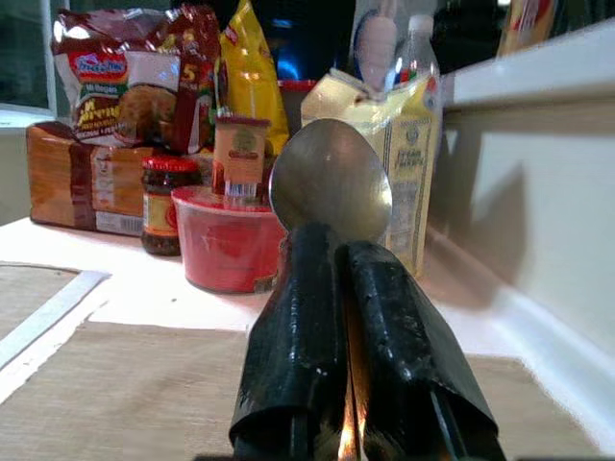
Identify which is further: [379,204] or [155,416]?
[155,416]

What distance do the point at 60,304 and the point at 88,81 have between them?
0.277 m

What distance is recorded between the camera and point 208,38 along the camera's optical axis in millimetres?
457

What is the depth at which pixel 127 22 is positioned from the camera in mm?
499

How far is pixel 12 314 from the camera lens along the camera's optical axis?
0.964 ft

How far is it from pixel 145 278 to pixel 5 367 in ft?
0.512

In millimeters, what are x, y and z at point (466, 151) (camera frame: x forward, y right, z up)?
(499, 200, 97)

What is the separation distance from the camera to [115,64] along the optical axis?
17.68 inches

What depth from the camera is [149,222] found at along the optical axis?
1.448ft

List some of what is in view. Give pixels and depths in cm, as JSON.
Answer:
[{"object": "spoon", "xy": [331, 181], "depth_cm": 12.8}]

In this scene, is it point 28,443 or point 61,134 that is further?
point 61,134

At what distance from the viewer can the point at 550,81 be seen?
29.3 cm

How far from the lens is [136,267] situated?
0.411 meters

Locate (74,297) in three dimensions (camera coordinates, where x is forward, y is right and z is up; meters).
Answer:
(0.331, -0.200, -0.060)

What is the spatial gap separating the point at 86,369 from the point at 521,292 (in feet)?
1.161

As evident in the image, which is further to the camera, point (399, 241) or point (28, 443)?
point (399, 241)

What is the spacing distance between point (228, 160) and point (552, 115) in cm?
29.4

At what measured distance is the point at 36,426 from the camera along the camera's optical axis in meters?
0.196
